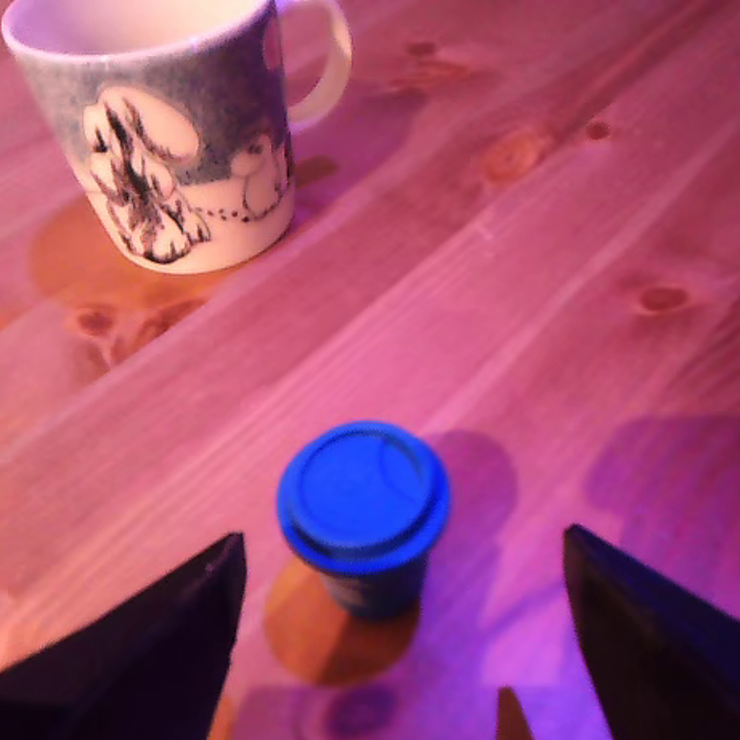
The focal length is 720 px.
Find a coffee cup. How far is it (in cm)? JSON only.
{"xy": [365, 490], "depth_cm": 14.7}
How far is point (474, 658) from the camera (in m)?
0.165
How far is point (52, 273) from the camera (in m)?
0.266
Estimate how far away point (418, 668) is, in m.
0.165
